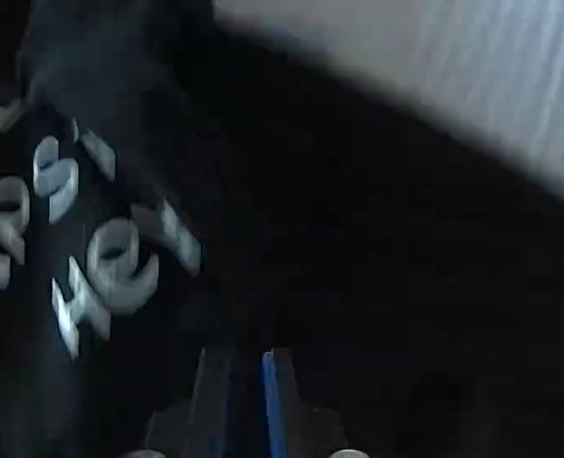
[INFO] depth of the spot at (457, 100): 6.5 inches
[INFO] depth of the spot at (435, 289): 6.0 inches
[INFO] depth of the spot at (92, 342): 5.6 inches
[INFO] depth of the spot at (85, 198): 5.8 inches
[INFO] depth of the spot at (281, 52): 6.9 inches
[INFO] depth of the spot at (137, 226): 5.8 inches
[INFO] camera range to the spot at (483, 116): 6.4 inches
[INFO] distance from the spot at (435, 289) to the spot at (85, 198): 4.3 inches
